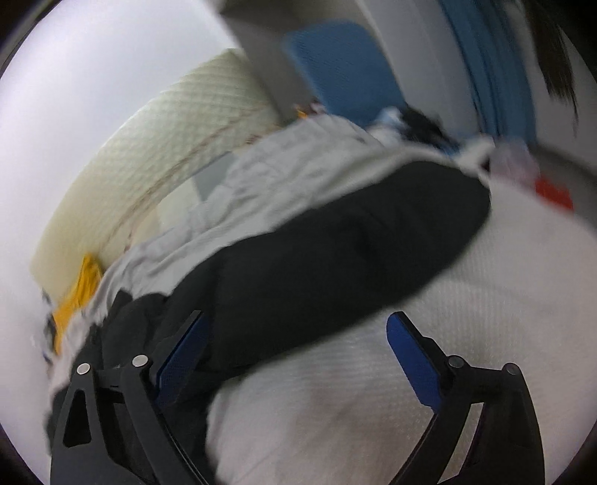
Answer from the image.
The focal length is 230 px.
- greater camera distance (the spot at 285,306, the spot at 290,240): the spot at 290,240
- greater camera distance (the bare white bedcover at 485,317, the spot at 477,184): the spot at 477,184
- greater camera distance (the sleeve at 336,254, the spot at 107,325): the spot at 107,325
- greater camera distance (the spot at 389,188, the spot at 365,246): the spot at 389,188
